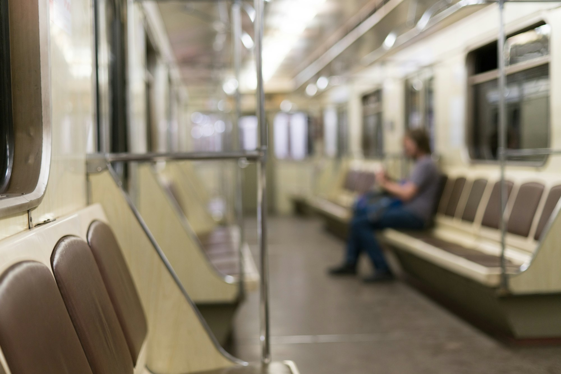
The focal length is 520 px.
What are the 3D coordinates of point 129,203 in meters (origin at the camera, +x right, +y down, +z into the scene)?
(-0.55, 0.06, 1.86)

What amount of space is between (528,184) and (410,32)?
276 cm

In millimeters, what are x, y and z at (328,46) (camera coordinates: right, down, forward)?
(810, -2356, 8641)

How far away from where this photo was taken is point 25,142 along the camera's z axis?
1334 mm

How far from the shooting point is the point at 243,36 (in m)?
6.09

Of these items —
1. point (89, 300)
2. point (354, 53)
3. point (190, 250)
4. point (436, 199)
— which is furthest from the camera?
point (354, 53)

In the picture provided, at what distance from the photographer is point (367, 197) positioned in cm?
555

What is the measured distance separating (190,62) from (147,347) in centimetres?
822

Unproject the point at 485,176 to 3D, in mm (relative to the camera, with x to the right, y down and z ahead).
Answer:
(1897, -97, 4770)

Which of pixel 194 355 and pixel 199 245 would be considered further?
pixel 199 245

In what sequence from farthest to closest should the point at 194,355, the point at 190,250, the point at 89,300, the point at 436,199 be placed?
the point at 436,199
the point at 190,250
the point at 194,355
the point at 89,300

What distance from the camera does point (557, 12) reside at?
3320 mm

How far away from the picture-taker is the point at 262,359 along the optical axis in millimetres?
1816

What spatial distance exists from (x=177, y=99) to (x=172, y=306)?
8.00m

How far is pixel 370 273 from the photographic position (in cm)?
557

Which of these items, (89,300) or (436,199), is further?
(436,199)

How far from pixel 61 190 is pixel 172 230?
66.7 inches

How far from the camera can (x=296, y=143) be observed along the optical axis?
490 inches

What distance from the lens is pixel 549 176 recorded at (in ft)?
12.4

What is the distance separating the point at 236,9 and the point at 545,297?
2685mm

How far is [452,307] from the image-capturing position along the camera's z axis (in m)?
4.15

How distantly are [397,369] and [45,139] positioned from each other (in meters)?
2.31

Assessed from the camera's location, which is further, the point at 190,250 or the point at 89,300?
the point at 190,250
